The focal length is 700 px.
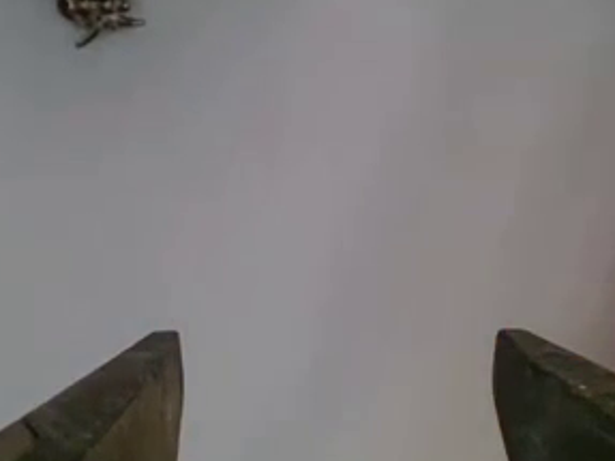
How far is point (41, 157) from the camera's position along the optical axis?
214mm

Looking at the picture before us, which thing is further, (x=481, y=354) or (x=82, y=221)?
(x=481, y=354)

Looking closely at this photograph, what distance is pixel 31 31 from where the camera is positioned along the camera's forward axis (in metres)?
0.219

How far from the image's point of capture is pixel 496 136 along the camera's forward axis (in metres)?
0.253

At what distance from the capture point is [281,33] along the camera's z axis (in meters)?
0.240

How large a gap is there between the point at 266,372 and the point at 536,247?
106mm

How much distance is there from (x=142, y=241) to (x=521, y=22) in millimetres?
160

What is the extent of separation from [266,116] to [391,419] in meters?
0.108

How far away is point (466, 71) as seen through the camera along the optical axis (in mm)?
255

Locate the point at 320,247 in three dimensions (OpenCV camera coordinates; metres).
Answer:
(0.004, 0.006, 0.231)

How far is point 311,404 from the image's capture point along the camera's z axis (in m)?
0.222

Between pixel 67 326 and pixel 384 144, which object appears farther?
pixel 384 144

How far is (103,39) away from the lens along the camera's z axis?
8.82 inches

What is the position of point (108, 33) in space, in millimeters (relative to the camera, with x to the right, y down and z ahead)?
(-65, -64, 225)

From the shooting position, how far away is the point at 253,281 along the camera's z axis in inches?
8.82

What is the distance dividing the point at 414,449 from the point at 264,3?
0.518ft

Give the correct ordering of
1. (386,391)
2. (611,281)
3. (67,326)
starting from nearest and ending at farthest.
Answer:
(67,326)
(386,391)
(611,281)

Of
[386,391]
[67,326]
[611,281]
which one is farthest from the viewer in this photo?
[611,281]

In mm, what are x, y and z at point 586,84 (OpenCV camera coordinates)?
(103, -54, 266)

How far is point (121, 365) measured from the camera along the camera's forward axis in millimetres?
89

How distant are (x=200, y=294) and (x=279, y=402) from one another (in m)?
0.042

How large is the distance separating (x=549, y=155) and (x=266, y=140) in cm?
10.4
